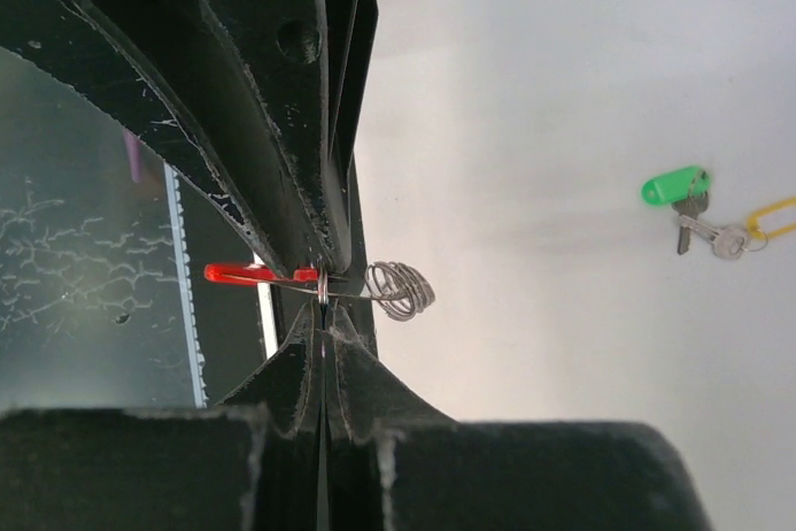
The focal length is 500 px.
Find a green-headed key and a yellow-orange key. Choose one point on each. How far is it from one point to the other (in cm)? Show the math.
Green-headed key: at (685, 183), depth ~ 37.3 cm
Yellow-orange key: at (782, 217), depth ~ 36.8 cm
Offset in the image plane ~ 7.5 cm
Depth offset = 37.3 - 36.8 = 0.5 cm
Total distance = sqrt(offset in the image plane**2 + depth offset**2) = sqrt(7.5**2 + 0.5**2) = 7.5 cm
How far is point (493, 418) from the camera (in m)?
0.40
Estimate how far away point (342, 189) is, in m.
0.14
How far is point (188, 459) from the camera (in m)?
0.03
